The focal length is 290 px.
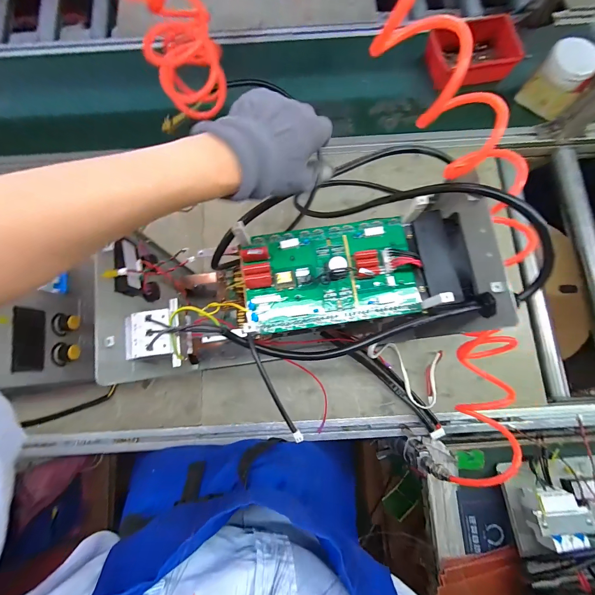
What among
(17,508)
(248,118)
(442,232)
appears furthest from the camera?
(17,508)

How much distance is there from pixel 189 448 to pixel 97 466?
56.0 cm

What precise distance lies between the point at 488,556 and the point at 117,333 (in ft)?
2.268

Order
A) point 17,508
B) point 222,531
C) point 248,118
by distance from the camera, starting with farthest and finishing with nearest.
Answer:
point 17,508 > point 222,531 > point 248,118

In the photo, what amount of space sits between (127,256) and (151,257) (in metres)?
0.044

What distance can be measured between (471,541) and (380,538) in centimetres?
46.8

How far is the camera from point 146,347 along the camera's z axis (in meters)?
0.339

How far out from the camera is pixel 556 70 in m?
0.634

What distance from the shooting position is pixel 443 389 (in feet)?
1.913

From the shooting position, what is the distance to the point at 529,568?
0.465 meters

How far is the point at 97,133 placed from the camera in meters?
1.018

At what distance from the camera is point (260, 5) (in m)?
0.742

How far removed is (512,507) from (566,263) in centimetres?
66.8

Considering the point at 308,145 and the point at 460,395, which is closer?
the point at 308,145

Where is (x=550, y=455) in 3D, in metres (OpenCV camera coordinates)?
(0.454, 0.284, 0.515)

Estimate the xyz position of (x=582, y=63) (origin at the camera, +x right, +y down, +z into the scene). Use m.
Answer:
(0.607, -0.497, 0.612)

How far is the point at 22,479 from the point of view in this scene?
656mm

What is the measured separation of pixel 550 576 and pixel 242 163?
0.728 meters

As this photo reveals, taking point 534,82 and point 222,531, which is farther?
point 534,82

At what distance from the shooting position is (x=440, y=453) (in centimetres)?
53.9

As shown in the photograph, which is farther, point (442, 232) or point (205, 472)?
point (205, 472)

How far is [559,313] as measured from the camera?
83.0cm

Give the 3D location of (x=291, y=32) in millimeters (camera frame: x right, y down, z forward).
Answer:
(-15, -694, 751)
